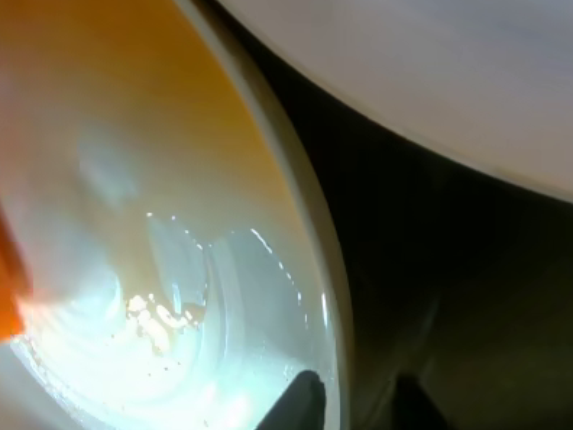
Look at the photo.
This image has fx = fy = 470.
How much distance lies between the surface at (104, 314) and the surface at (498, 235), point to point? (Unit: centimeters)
11.3cm
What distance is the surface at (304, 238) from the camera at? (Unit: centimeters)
9.9cm
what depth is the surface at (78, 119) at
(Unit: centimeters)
12.3cm
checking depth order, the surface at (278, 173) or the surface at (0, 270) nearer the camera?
the surface at (278, 173)
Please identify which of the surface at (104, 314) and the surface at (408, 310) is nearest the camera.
the surface at (408, 310)
